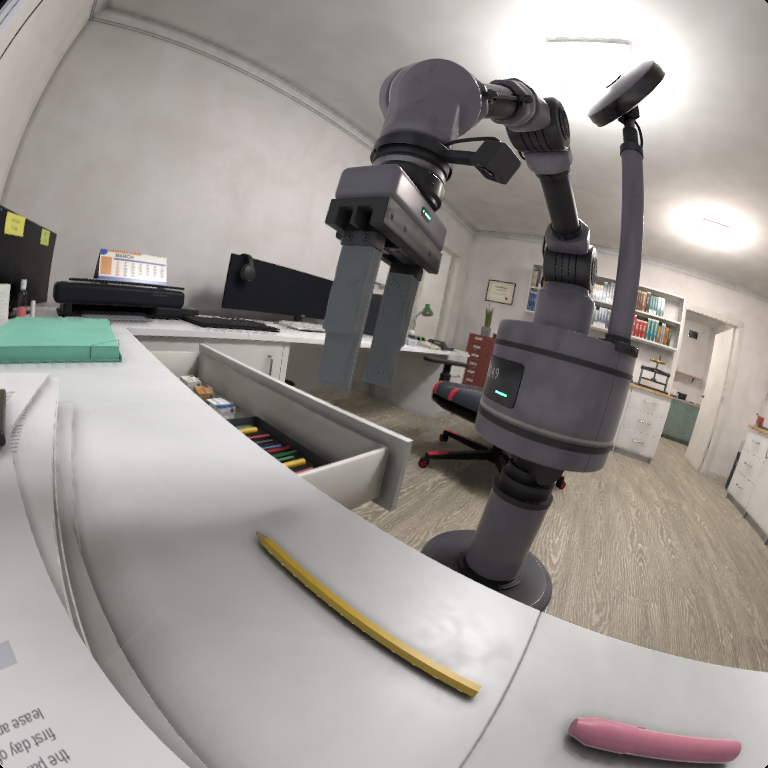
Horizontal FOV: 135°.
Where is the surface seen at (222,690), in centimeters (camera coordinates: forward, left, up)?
(8.3, 7.0, -13.2)

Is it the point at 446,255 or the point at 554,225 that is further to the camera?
the point at 446,255

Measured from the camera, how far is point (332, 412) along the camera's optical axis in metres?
0.640

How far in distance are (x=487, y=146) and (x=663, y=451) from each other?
225.61 inches

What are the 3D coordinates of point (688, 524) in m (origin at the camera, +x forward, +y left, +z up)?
(1.529, -2.303, -1.062)

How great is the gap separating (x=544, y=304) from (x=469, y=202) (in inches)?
147.93

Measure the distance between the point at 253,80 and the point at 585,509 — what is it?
3.779 metres

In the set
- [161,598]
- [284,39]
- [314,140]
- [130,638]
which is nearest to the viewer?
[130,638]

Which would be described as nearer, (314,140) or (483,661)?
(483,661)

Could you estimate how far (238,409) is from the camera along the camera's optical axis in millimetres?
827

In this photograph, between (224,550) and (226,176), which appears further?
(226,176)

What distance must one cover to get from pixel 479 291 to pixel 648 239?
2652mm

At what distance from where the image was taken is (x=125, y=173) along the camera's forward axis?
118.3 centimetres

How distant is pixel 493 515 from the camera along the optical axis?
0.718m

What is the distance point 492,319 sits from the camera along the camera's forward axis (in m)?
4.647

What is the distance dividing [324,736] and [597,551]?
5.912ft

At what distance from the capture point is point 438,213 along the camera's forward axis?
12.445 ft

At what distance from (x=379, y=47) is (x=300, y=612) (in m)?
2.464

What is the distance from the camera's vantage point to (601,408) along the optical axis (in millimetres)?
524

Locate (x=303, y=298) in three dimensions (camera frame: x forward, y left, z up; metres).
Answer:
(2.304, 0.595, 0.632)

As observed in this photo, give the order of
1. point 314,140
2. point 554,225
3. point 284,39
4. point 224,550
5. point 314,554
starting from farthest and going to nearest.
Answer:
point 314,140 > point 284,39 > point 554,225 > point 314,554 > point 224,550

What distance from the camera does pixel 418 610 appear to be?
0.162m

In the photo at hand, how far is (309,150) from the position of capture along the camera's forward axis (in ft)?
6.956
